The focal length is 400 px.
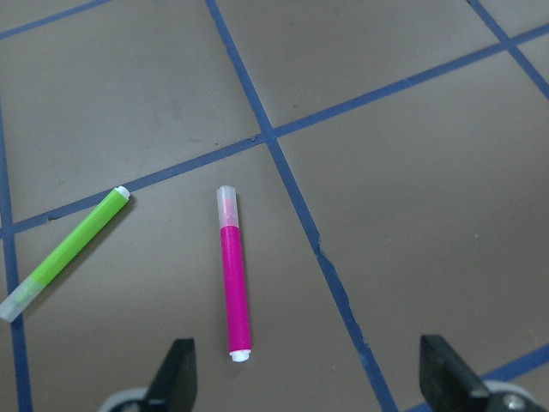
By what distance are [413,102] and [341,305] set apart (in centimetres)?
19.0

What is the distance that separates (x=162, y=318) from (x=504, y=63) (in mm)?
366

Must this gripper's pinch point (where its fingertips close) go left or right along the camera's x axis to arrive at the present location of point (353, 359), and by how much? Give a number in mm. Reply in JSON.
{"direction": "right", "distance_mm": 42}

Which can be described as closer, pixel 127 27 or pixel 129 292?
pixel 129 292

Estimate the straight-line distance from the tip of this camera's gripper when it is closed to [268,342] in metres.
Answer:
0.13

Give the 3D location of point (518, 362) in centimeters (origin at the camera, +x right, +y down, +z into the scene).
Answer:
(16.2, 10.5, 26.6)

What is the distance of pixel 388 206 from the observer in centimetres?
31.8

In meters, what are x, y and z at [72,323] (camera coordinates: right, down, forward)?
(-0.157, 0.090, 0.306)

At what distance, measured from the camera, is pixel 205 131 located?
36.2 cm

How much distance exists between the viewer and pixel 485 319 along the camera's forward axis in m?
0.28

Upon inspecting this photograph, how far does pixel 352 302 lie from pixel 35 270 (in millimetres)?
245

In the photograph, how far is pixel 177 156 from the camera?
13.96 inches

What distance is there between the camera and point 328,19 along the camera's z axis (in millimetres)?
399

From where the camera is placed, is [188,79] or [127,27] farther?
[127,27]

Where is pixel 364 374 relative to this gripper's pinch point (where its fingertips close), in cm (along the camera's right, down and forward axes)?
(4.9, 5.7, 11.2)

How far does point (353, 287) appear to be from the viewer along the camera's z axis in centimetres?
29.6

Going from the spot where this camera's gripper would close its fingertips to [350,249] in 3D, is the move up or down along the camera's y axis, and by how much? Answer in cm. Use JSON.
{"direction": "up", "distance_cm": 2.4}

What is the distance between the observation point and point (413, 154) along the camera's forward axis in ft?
1.09

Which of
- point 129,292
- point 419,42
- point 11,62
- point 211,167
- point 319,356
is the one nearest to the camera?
point 319,356

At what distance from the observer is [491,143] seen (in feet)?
1.08

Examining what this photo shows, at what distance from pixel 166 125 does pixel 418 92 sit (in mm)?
230

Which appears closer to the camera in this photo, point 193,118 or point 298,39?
point 193,118

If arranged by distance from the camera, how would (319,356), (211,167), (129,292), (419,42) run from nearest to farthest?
1. (319,356)
2. (129,292)
3. (211,167)
4. (419,42)

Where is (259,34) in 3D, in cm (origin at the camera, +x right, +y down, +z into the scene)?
(-1.7, -17.2, 40.0)

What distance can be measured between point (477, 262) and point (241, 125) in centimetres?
22.3

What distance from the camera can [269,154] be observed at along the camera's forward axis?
0.35m

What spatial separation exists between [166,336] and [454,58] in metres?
0.34
